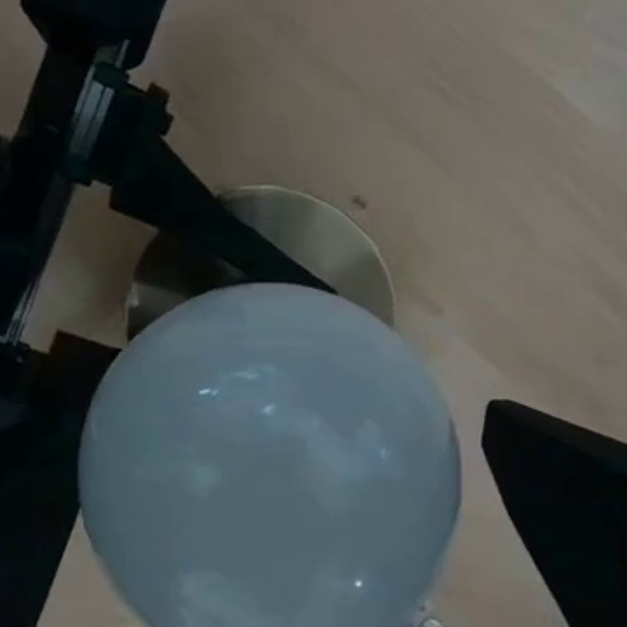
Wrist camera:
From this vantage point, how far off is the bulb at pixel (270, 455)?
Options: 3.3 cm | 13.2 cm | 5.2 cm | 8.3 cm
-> 8.3 cm
